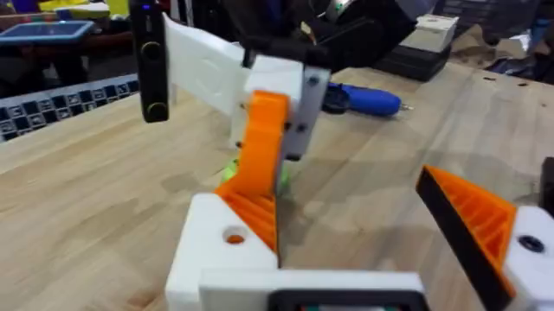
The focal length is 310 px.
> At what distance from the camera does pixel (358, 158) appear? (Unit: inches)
19.5 inches.
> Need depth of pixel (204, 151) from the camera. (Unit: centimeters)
49.8 centimeters.
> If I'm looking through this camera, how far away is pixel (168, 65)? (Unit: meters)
0.298 meters.
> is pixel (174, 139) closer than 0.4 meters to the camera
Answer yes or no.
No.
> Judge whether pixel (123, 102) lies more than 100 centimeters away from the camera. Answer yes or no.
No.
